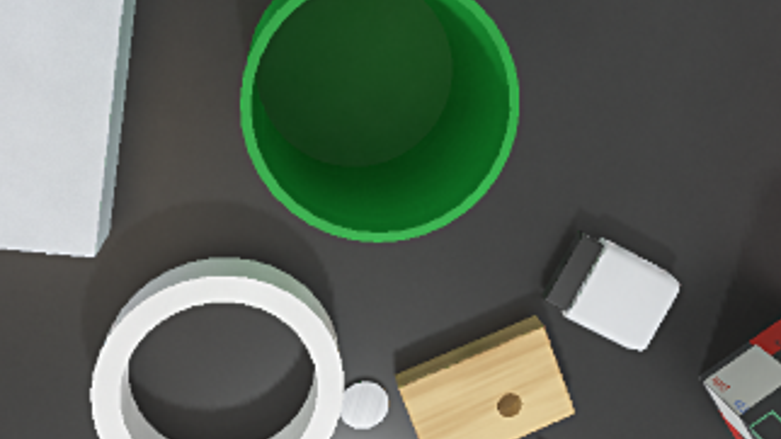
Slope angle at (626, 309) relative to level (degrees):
0 degrees
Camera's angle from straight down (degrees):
17 degrees
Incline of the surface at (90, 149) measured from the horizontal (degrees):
0 degrees
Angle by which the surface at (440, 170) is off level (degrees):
90 degrees
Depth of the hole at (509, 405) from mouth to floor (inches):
0.3 inches
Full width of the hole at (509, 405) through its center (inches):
0.4 inches
